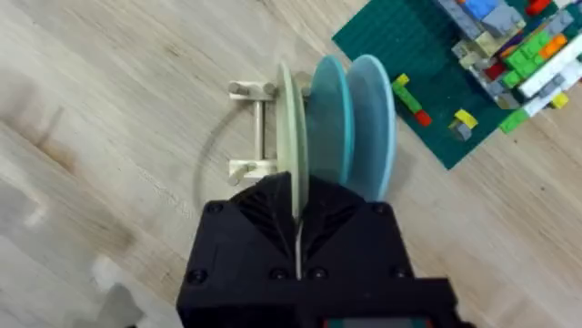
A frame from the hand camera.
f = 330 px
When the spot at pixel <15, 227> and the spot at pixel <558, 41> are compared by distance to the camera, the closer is the spot at pixel <558, 41>.
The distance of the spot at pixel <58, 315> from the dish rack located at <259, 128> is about 27.1 centimeters.
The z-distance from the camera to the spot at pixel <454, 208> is 31.4 centimeters.
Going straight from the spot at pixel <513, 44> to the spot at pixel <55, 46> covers 36.3 centimeters.
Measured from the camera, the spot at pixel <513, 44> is 22.6 centimeters away.
